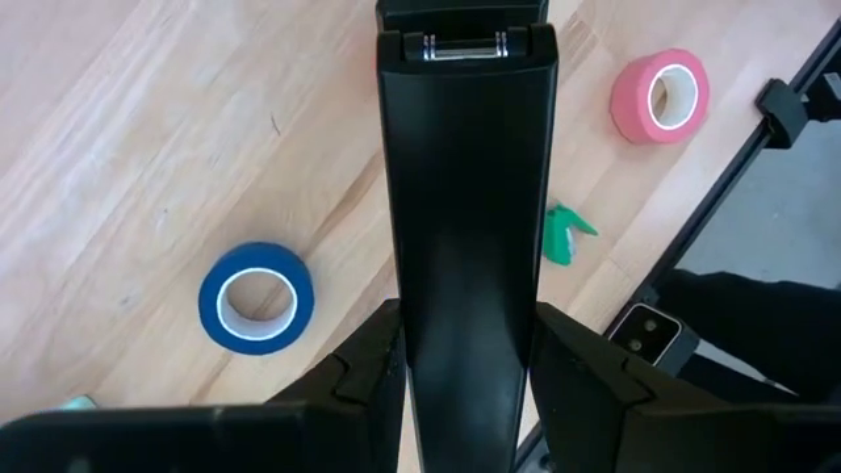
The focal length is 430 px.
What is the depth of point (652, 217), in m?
0.331
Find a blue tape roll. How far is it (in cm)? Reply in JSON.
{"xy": [250, 337], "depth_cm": 23.0}
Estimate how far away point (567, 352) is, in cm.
7.8
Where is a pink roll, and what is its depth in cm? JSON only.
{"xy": [673, 66], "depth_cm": 28.1}
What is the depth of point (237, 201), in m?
0.241
